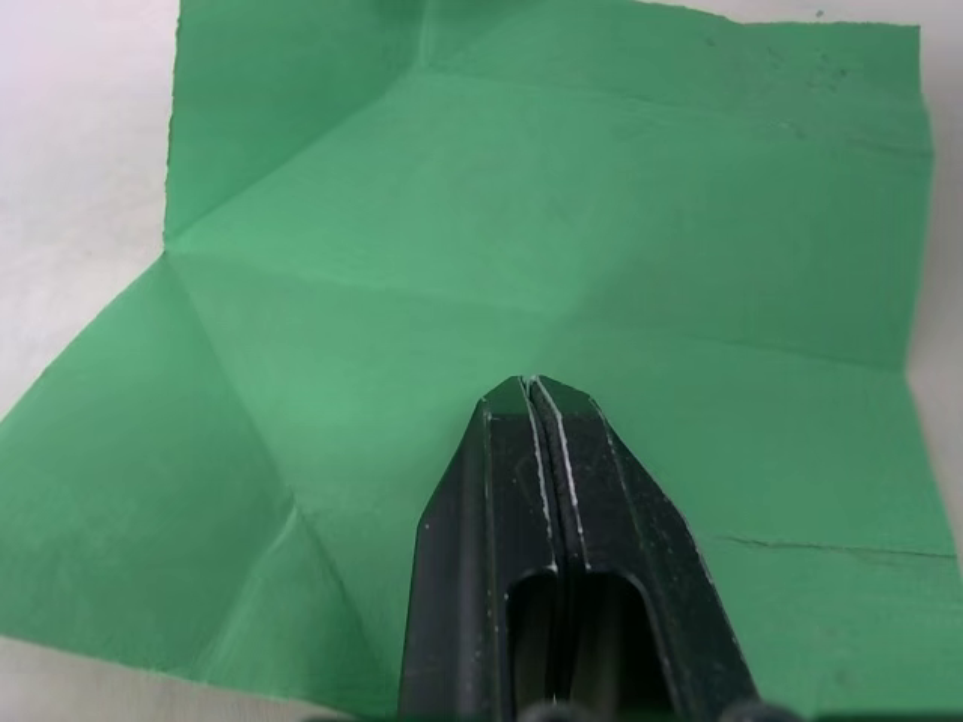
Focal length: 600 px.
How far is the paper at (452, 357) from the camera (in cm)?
11.1
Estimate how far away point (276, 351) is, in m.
0.108
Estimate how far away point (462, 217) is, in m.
0.122
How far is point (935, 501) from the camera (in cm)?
9.4
